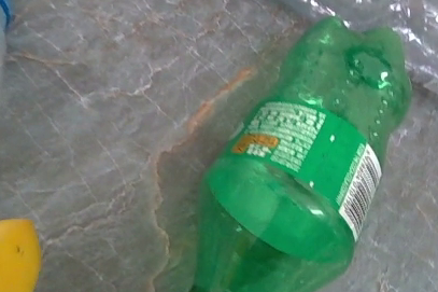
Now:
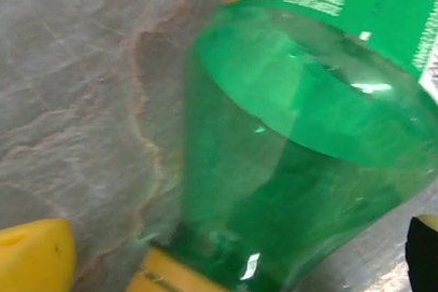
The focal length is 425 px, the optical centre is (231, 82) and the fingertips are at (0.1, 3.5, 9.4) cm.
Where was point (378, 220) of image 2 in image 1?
out of view
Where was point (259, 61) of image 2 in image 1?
[250, 192]
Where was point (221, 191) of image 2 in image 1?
[216, 268]
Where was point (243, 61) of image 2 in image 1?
[240, 191]
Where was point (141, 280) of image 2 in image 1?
out of view
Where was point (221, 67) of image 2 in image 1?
[225, 193]
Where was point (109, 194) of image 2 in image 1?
[133, 266]
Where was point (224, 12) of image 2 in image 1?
[232, 157]
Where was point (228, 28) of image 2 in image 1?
[234, 169]
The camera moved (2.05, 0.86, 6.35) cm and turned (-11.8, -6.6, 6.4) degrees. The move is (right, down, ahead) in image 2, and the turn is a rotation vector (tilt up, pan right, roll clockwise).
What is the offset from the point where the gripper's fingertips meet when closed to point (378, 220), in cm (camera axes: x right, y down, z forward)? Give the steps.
Same point in image 1: out of view, so can't triangulate
Depth by eye ≈ 12.4 cm
Right of the camera = (x − centre x) × depth ÷ focal length = (378 − 231) × 12.4 ÷ 425 = 4.3 cm
Down from the camera = (y − centre y) × depth ÷ focal length = (220 − 82) × 12.4 ÷ 425 = 4.0 cm
Offset = (right, down, depth) − fingertips = (4.3, 4.0, 12.4) − (0.1, 3.5, 9.4) = (4.2, 0.5, 3.0) cm
Is that point where the fingertips would close? no
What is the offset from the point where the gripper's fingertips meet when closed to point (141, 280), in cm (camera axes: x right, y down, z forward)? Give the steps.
Same point in image 1: out of view, so can't triangulate
Depth by eye ≈ 7.6 cm
Right of the camera = (x − centre x) × depth ÷ focal length = (141 − 231) × 7.6 ÷ 425 = -1.6 cm
Down from the camera = (y − centre y) × depth ÷ focal length = (280 − 82) × 7.6 ÷ 425 = 3.5 cm
Offset = (right, down, depth) − fingertips = (-1.6, 3.5, 7.6) − (0.1, 3.5, 9.4) = (-1.7, 0.0, -1.8) cm
Is that point where the fingertips would close? yes
